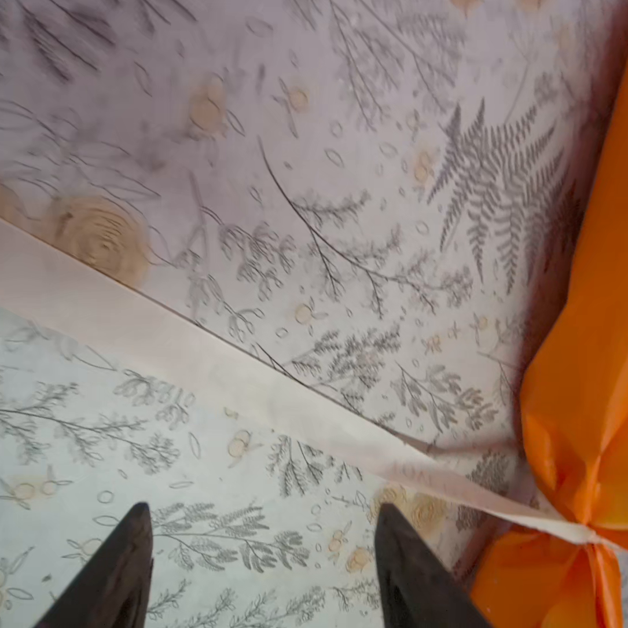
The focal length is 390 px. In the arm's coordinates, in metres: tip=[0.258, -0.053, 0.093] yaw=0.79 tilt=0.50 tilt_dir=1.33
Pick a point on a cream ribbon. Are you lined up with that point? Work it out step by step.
Cream ribbon: at (135, 318)
Going straight down, the gripper lands at: (177, 384)
Error right in the image ≈ -0.016 m
Error up in the image ≈ 0.030 m
Image right, in the arm's axes = (cos(yaw), sin(yaw)) = (cos(0.79), sin(0.79)) = (0.704, 0.710)
Image up, in the arm's axes = (-sin(yaw), cos(yaw)) = (-0.710, 0.704)
Move = error right × image right + error up × image up = -0.016 × (0.704, 0.710) + 0.030 × (-0.710, 0.704) = (-0.033, 0.010) m
Target = tip + move = (0.258, -0.053) + (-0.033, 0.010) = (0.225, -0.043) m
Distance to move = √((-0.033)² + 0.010²) = 0.034 m
Lined up (within 0.02 m)? 0.034 ≥ 0.02, so no
